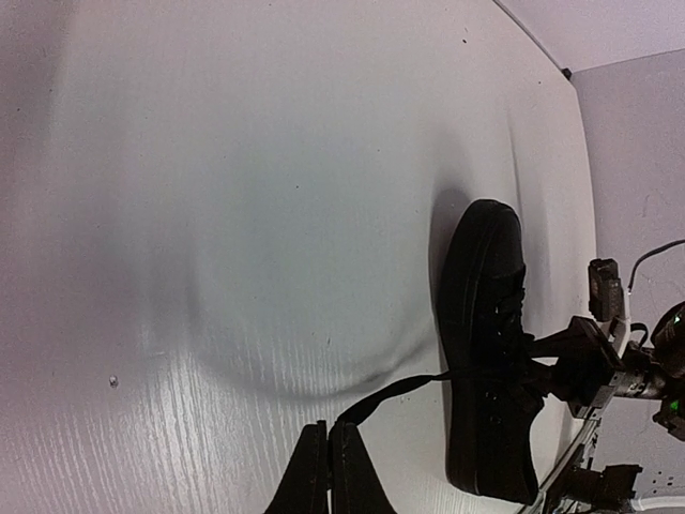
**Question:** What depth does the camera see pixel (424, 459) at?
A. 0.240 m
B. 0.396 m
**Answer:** A. 0.240 m

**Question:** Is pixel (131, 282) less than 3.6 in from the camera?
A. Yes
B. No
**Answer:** B. No

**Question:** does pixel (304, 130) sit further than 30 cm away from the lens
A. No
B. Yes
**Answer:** A. No

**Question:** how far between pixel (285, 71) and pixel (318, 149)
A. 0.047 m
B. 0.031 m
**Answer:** A. 0.047 m

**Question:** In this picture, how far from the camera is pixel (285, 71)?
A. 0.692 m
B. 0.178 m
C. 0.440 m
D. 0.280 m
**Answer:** B. 0.178 m

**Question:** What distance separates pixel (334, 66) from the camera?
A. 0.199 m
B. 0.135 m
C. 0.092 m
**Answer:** A. 0.199 m

